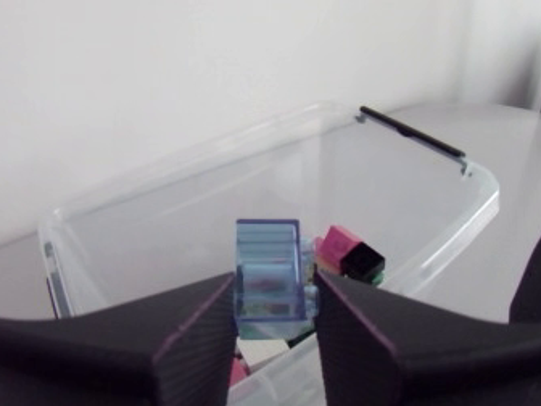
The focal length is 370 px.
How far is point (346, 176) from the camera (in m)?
0.356
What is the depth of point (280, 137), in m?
0.321
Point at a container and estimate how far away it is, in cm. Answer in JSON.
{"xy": [422, 184], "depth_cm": 28.2}
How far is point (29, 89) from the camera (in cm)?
37.8
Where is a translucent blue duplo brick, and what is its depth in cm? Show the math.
Pixel: (271, 268)
Endpoints: (275, 219), (275, 339)
Span in pixels = 339 - 219 = 120 px
True span ≈ 3.6 cm
Depth = focal length * true span / span in pixels = 370 * 3.6 / 120 = 11.1 cm
